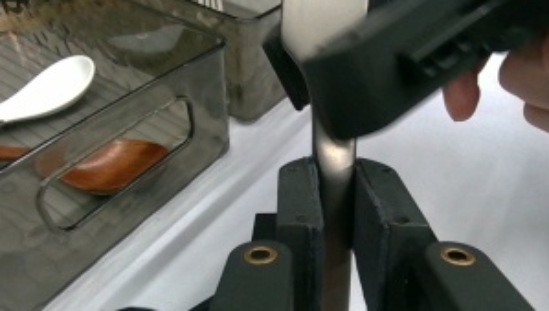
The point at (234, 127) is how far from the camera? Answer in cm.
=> roughly 28.1 centimetres
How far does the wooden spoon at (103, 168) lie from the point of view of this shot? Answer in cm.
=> roughly 22.2 centimetres
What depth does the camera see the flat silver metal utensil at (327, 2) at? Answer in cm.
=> roughly 8.5 centimetres
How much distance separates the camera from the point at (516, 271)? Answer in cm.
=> roughly 20.3 centimetres
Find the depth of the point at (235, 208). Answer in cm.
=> roughly 22.8 centimetres
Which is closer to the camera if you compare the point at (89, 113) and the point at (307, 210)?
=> the point at (307, 210)
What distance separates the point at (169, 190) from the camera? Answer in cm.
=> roughly 22.7 centimetres
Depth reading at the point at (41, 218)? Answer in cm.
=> roughly 16.2 centimetres
